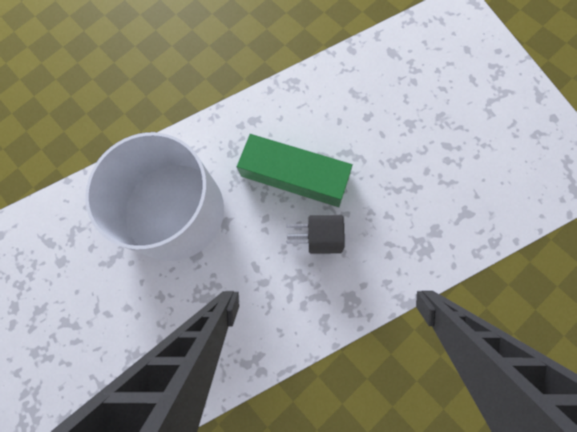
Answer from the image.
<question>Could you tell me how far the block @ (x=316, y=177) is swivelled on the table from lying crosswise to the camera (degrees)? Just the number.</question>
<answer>19</answer>
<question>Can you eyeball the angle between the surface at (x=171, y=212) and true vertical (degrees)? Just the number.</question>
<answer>90</answer>
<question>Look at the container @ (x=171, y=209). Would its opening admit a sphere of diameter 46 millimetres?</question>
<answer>Yes.</answer>
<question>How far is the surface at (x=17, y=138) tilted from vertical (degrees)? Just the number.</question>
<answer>90</answer>
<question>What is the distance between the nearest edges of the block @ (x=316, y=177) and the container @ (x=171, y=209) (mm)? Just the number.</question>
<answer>21</answer>
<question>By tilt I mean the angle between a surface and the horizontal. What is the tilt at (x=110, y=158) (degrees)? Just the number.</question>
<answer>89</answer>
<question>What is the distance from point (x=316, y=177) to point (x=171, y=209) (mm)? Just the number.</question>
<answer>125</answer>
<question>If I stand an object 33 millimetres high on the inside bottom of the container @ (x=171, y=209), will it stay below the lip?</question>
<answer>Yes.</answer>
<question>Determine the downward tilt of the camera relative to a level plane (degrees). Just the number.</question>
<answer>75</answer>
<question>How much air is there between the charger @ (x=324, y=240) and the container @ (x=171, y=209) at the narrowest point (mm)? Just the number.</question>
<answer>56</answer>
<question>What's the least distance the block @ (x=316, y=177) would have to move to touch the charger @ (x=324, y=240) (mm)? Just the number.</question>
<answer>13</answer>
